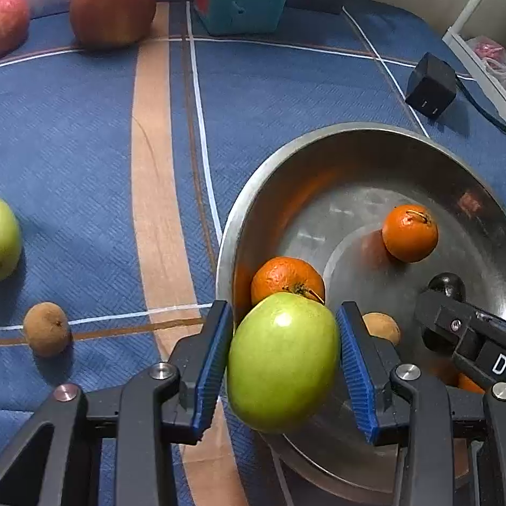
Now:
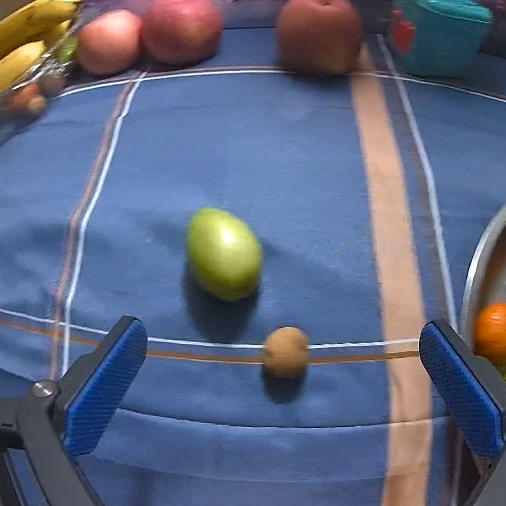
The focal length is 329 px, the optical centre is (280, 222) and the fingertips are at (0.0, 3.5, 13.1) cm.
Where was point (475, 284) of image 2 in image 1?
[233, 236]
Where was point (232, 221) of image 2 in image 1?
out of view
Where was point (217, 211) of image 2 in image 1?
out of view
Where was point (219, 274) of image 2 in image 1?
out of view
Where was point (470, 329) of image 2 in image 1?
[231, 288]
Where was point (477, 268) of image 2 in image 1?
[235, 219]
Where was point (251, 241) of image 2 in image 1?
[8, 219]
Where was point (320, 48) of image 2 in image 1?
[106, 20]
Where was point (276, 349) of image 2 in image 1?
[30, 327]
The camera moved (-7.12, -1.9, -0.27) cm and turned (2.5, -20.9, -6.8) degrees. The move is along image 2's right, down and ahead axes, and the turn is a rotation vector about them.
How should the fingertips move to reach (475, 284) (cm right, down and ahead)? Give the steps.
In image 1: (233, 236)
Lens distortion: too large to triangulate
Estimated depth ≈ 14.9 cm
Right of the camera ≈ 10.3 cm
Down from the camera ≈ 3.2 cm
From the fingertips = (right, down, depth) − fingertips = (10.3, 3.2, 14.9) − (0.0, 3.5, 13.1) = (10.3, -0.3, 1.8) cm
Between the fingers? no
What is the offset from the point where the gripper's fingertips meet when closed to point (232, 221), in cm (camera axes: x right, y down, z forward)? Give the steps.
In image 1: out of view, so can't triangulate
Estimated depth ≈ 17.1 cm
Right of the camera = (x − centre x) × depth ÷ focal length = (232 − 280) × 17.1 ÷ 329 = -2.5 cm
Down from the camera = (y − centre y) × depth ÷ focal length = (221 − 222) × 17.1 ÷ 329 = -0.1 cm
From the fingertips = (right, down, depth) − fingertips = (-2.5, -0.1, 17.1) − (0.0, 3.5, 13.1) = (-2.5, -3.6, 4.0) cm
Between the fingers? no
